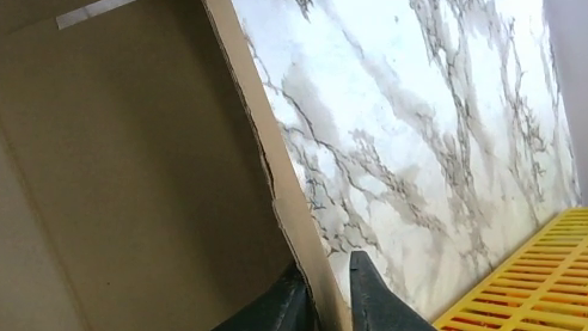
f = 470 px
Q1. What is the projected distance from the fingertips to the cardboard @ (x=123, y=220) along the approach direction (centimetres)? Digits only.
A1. 4

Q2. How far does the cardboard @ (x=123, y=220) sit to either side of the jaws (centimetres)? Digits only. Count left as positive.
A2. +9

